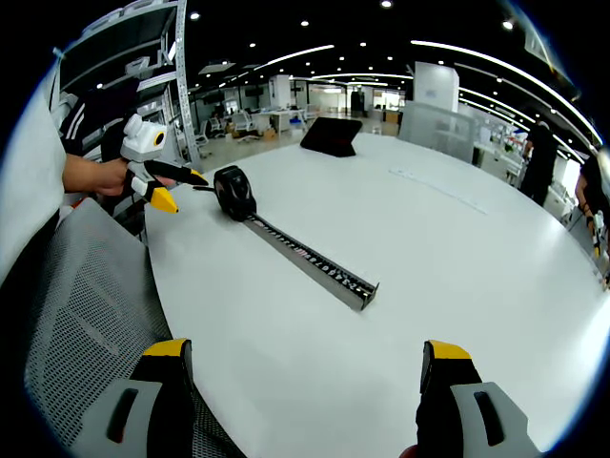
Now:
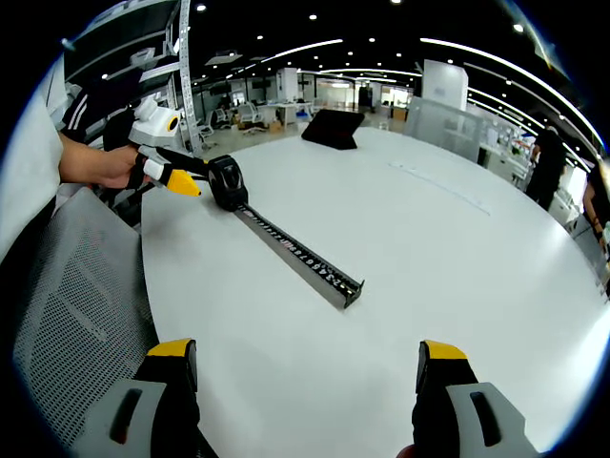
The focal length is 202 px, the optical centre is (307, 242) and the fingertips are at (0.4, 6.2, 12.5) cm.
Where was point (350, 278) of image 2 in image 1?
[365, 281]
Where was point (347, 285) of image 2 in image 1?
[363, 288]
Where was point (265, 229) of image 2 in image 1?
[277, 238]
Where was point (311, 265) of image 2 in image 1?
[327, 271]
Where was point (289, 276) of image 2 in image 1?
[303, 281]
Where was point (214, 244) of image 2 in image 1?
[224, 252]
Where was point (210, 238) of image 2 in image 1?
[219, 246]
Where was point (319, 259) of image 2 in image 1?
[334, 265]
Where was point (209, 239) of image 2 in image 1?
[218, 247]
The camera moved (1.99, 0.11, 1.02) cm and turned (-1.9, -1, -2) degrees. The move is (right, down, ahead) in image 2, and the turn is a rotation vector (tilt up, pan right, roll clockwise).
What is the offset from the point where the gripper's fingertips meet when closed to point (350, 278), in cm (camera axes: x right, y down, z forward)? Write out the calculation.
In image 1: (365, 281)
Lens distortion: too large to triangulate
Depth by eye ≈ 19.3 cm
Right of the camera = (x - centre x) · depth / focal length = (350 - 307) · 19.3 / 202 = 4.1 cm
Down from the camera = (y - centre y) · depth / focal length = (278 - 242) · 19.3 / 202 = 3.4 cm
From the fingertips = (right, down, depth) - fingertips = (4.1, 3.4, 19.3) - (0.4, 6.2, 12.5) = (3.7, -2.8, 6.8) cm
Is that point where the fingertips would close? no
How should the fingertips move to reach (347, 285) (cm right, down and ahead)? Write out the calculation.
In image 1: (363, 288)
Lens distortion: too large to triangulate
Depth by eye ≈ 18.6 cm
Right of the camera = (x - centre x) · depth / focal length = (347 - 307) · 18.6 / 202 = 3.7 cm
Down from the camera = (y - centre y) · depth / focal length = (285 - 242) · 18.6 / 202 = 4.0 cm
From the fingertips = (right, down, depth) - fingertips = (3.7, 4.0, 18.6) - (0.4, 6.2, 12.5) = (3.3, -2.2, 6.1) cm
Is that point where the fingertips would close? no
